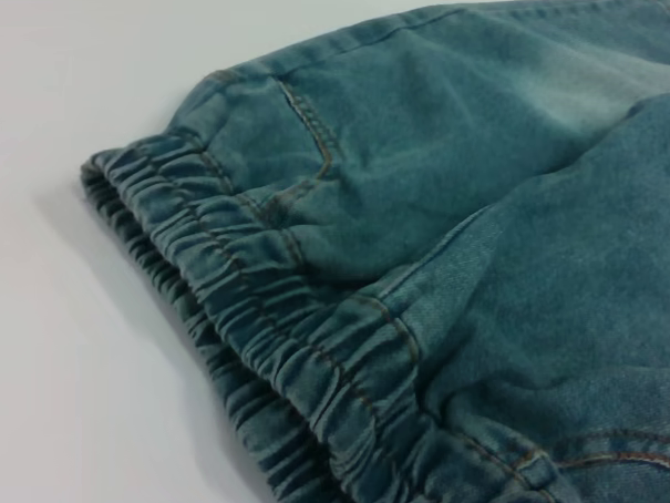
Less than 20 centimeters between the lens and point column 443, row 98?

No.

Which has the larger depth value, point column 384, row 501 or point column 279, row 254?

point column 279, row 254

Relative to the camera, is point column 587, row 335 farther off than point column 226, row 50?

No.

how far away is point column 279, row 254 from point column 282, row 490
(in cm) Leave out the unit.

9.4

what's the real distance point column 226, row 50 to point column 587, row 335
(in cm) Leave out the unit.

23.1

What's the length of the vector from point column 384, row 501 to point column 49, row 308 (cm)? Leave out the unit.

14.6

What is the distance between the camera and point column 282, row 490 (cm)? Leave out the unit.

24.0

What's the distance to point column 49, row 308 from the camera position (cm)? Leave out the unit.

26.3

